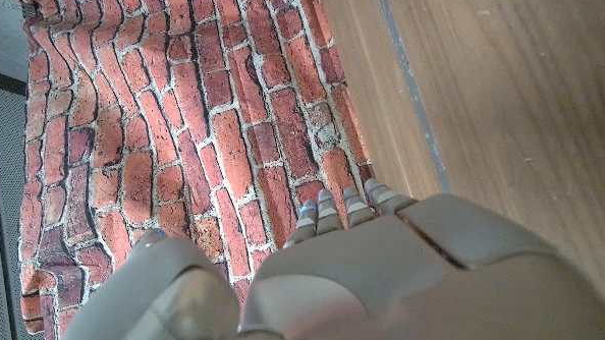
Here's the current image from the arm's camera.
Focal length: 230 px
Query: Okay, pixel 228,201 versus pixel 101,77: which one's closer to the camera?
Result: pixel 228,201
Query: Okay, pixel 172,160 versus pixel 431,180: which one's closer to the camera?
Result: pixel 431,180
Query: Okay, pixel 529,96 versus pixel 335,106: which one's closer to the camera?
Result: pixel 529,96
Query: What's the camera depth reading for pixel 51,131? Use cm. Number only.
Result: 56.6
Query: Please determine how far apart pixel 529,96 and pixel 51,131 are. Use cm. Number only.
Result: 90.0
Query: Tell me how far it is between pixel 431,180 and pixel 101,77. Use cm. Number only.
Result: 81.1
